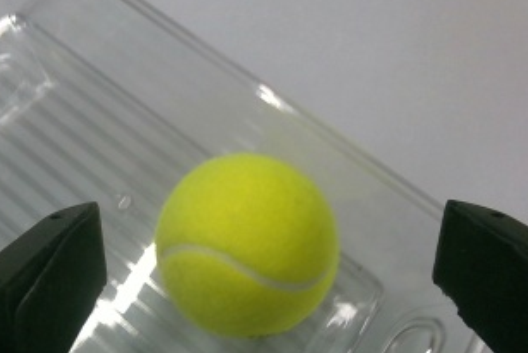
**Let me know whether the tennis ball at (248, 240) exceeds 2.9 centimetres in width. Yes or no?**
yes

